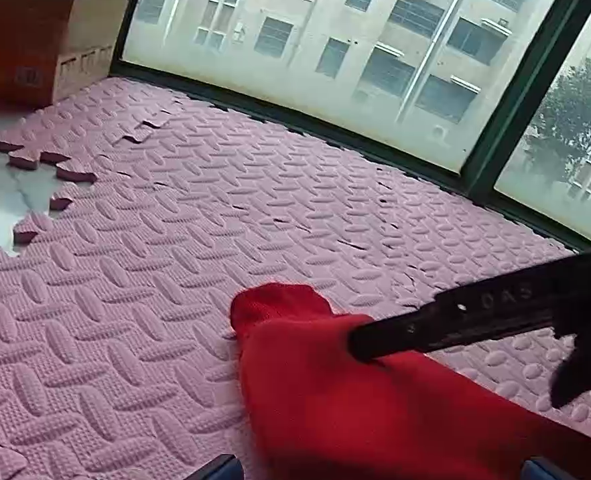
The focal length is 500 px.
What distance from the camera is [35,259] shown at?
11.64 inches

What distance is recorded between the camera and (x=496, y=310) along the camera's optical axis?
19.2cm

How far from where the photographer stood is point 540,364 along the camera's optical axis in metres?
0.38

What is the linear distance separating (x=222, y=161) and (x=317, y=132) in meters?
0.24

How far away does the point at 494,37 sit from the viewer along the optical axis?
0.65 metres

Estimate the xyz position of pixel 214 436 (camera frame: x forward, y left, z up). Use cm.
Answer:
(22.1, 4.1, -9.0)

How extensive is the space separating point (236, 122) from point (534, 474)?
1.908 ft

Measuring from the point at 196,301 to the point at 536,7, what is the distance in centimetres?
63.4

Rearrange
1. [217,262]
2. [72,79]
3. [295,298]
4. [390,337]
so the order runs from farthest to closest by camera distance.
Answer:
[72,79] > [217,262] > [295,298] > [390,337]

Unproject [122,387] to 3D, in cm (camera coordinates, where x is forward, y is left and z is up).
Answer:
(23.0, 8.8, -6.9)

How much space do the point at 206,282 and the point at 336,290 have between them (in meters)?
0.10

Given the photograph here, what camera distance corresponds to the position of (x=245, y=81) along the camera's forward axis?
0.73m

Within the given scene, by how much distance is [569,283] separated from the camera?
0.579ft

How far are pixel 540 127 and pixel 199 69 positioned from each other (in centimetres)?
52.3

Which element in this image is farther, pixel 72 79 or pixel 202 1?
pixel 202 1

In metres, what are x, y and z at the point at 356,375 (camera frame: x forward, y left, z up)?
(0.228, -0.028, -0.064)

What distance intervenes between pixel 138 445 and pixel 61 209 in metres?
0.24

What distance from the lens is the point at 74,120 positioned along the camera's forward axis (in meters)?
0.51

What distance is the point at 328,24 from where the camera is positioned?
2.222 ft

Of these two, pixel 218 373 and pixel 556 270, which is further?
pixel 218 373

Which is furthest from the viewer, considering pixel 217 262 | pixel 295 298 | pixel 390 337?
pixel 217 262

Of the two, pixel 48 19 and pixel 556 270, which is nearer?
pixel 556 270

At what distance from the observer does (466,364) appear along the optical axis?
340 mm
